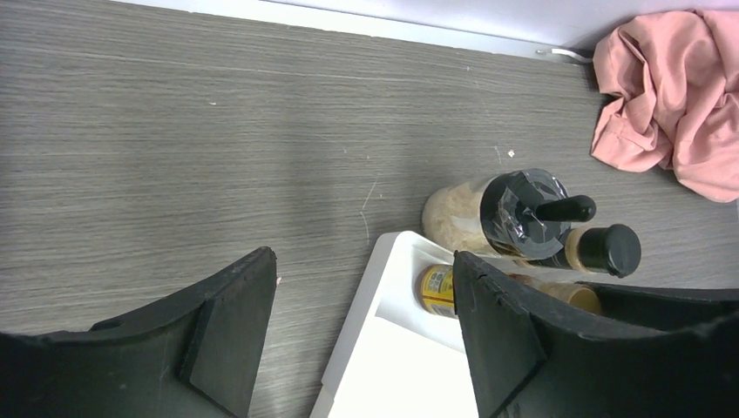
**Question:** Relative to the hand, does the pink cloth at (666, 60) fall on the left or right? Answer in a sentence.
**Answer:** Pretty sure it's right.

**Question:** Operator check: the smooth black cap at (609, 246) left or right of TCP? Tell me briefly.
**Answer:** From what I can see, right.

**Question:** Compute the distance along the gripper's forward axis from the finger tips to the pink cloth. Answer in a sentence.
**Answer:** The pink cloth is 0.301m ahead.

**Question:** How far is the yellow label from the end of the gripper fingers? Tell me briefly.
**Answer:** About 0.175m from the yellow label.

**Question:** With 0.03m more along my pointing direction, would I still be short of the smooth black cap at (609, 246)?
**Answer:** Yes

